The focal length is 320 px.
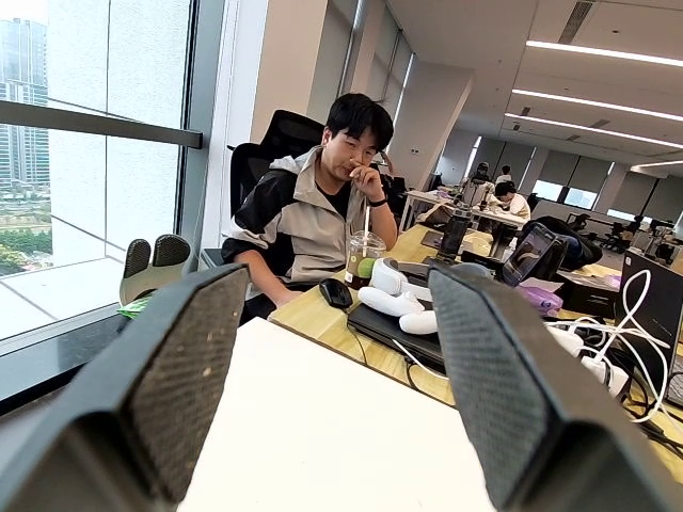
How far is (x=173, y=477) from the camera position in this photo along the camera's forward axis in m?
0.061

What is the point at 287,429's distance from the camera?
0.363 metres

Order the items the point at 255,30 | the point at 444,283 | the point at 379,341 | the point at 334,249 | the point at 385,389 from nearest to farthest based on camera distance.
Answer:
the point at 444,283, the point at 385,389, the point at 379,341, the point at 334,249, the point at 255,30

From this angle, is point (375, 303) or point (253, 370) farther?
point (375, 303)

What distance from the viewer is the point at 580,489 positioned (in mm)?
48

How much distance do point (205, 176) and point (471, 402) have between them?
1747 millimetres

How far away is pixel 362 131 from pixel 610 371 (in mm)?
819

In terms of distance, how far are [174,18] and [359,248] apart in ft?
4.674

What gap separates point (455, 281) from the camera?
82 millimetres

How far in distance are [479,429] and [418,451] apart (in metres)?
0.359

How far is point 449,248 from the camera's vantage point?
4.342ft

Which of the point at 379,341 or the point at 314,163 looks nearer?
the point at 379,341

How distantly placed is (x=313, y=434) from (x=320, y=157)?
35.42 inches

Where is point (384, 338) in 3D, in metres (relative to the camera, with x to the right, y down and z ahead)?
(0.082, 0.134, 0.582)

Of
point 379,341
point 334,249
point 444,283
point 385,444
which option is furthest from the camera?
point 334,249

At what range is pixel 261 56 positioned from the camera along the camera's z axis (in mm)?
1361

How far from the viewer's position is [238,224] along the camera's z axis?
1.037 metres

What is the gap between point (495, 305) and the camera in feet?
0.221

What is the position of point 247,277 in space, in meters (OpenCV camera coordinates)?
(-0.028, 0.004, 0.098)

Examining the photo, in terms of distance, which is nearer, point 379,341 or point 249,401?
point 249,401

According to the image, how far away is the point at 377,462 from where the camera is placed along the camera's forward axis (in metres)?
0.349

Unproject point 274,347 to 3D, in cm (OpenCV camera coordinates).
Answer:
(-9.9, 12.8, 49.7)

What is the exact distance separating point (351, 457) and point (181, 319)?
0.349 m
